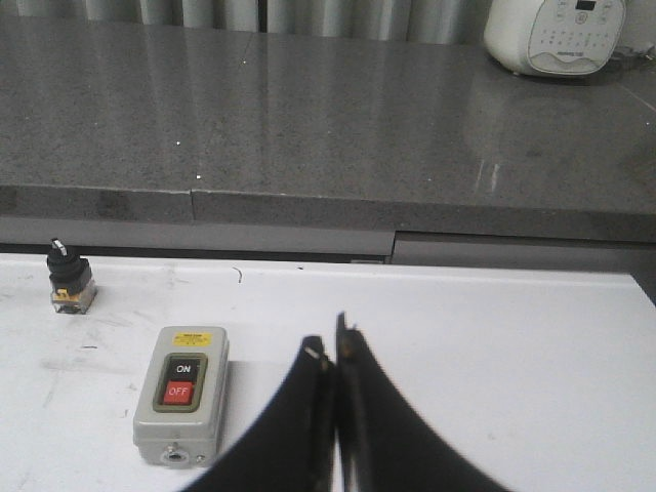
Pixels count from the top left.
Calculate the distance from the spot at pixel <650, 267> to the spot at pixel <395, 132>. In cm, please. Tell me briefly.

I get 35.1 cm.

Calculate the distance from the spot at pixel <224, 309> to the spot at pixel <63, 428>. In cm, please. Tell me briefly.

I get 17.5 cm.

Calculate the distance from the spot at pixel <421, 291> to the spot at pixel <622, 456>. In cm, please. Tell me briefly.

I get 23.1 cm.

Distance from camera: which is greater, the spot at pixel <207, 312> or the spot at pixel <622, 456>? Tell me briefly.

the spot at pixel <207, 312>

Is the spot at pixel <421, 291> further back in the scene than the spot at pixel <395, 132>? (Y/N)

N

